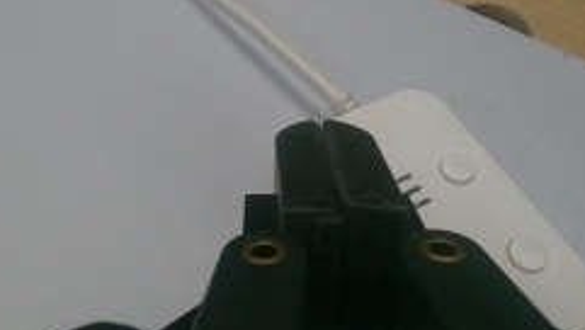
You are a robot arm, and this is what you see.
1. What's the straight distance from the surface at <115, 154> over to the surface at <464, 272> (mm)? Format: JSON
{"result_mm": 216}
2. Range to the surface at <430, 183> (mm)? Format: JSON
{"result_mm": 217}
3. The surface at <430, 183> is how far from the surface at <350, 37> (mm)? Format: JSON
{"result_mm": 116}
